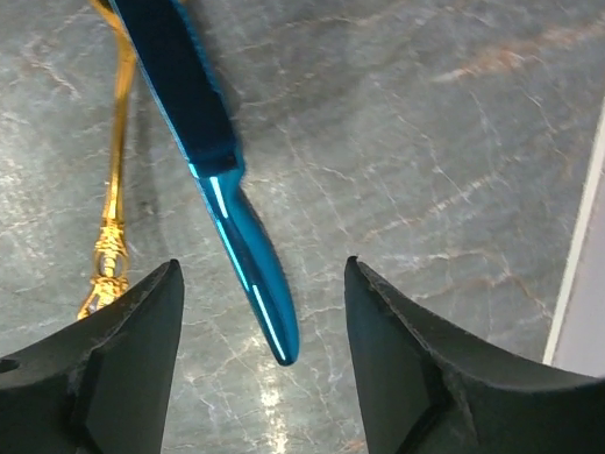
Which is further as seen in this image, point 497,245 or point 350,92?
point 497,245

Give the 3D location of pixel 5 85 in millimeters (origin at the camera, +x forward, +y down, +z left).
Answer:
(157, -47, 98)

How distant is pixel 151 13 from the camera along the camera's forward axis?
5.73 inches

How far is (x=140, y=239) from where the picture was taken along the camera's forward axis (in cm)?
19.5

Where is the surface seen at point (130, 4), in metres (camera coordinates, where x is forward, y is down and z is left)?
(0.143, -0.066, 0.051)

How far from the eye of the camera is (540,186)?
217mm

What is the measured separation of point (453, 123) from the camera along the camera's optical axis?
0.638ft

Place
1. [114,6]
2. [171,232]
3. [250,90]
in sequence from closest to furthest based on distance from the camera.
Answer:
[114,6]
[250,90]
[171,232]

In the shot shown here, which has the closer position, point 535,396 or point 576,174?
point 535,396

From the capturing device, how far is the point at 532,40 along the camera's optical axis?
18.4cm

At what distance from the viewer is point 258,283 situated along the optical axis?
208mm

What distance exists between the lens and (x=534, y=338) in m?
0.263

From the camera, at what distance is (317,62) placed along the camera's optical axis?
0.173 metres

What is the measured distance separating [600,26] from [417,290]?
12.5 centimetres

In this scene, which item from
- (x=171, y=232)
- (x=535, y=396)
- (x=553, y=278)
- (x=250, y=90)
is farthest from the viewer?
(x=553, y=278)

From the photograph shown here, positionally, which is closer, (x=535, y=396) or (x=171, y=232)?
(x=535, y=396)

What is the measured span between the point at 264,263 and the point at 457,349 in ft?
0.416

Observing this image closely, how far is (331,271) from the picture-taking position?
219mm

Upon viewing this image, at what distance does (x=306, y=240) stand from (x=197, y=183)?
0.052m

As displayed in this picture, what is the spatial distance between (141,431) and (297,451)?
0.199m

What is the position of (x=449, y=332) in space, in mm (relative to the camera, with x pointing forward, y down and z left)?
(94, 19, -27)

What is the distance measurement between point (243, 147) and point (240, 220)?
0.028 metres

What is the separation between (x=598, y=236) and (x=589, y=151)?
4.5 cm
